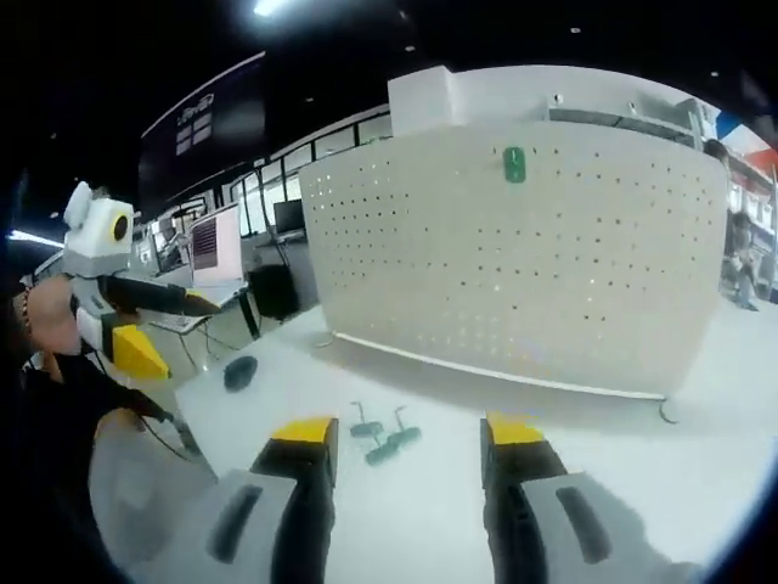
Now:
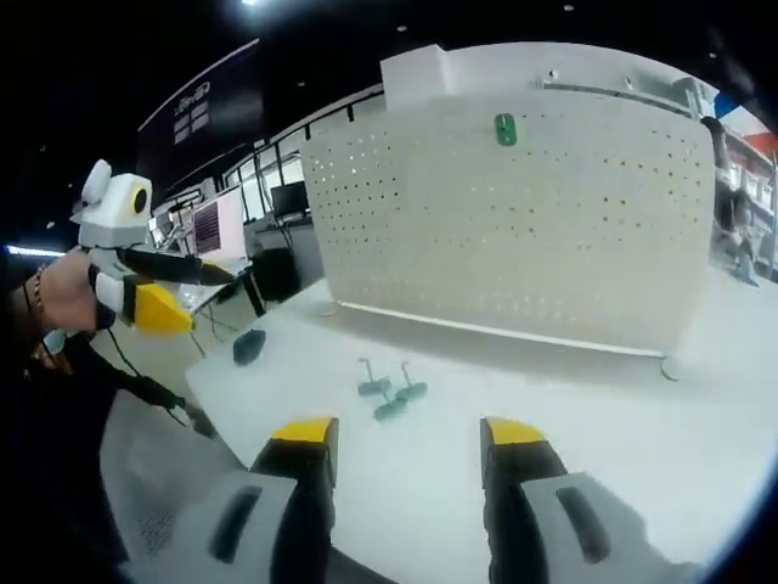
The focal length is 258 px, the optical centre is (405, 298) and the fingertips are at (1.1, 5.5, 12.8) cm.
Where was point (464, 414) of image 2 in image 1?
[460, 451]
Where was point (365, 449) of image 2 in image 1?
[358, 488]
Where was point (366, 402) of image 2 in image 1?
[358, 444]
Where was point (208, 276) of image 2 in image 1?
[191, 307]
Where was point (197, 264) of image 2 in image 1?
[181, 296]
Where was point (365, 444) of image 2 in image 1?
[358, 484]
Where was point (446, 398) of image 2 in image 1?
[440, 439]
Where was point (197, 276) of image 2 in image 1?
[180, 307]
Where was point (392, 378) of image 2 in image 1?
[384, 423]
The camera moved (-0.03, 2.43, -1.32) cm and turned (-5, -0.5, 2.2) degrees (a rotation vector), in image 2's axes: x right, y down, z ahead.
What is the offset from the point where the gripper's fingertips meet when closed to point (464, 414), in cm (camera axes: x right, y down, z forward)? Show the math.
In image 1: (460, 451)
Lens distortion: too large to triangulate
Depth by eye ≈ 28.0 cm
Right of the camera ≈ 7.1 cm
Down from the camera ≈ 13.8 cm
Offset = (right, down, depth) - fingertips = (7.1, 13.8, 28.0) - (1.1, 5.5, 12.8) = (6.0, 8.3, 15.2) cm
Between the fingers? no
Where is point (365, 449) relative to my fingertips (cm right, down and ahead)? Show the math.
In image 1: (358, 488)
Lens distortion: too large to triangulate
Depth by eye ≈ 25.2 cm
Right of the camera ≈ -4.5 cm
Down from the camera ≈ 17.0 cm
Offset = (right, down, depth) - fingertips = (-4.5, 17.0, 25.2) - (1.1, 5.5, 12.8) = (-5.6, 11.5, 12.4) cm
Between the fingers? no
